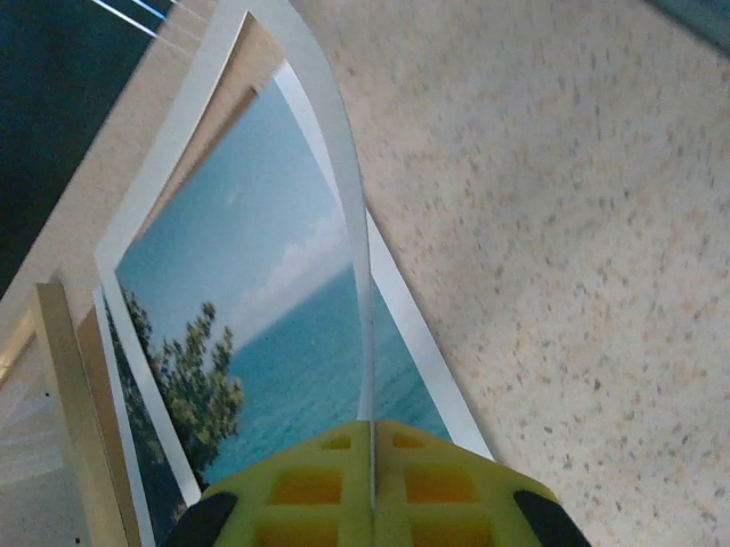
What distance separates point column 108, row 246 from point column 462, row 260? In m, please. Tell me briefly. -> A string stretched from point column 108, row 246 to point column 462, row 260 would measure 0.356 m.
Let me know the depth of point column 261, row 494. In m, please. Tell me briefly. -> The camera sees point column 261, row 494 at a depth of 0.063 m.
Is point column 203, row 512 nearer to the point the photo was taken from than point column 574, row 460? Write 1 for yes and 0 for no. -> 1
How far away does point column 108, row 246 sit from the point where this was shot? In m, please. Tell me briefly. -> Seen from the camera, point column 108, row 246 lies at a depth of 0.423 m.
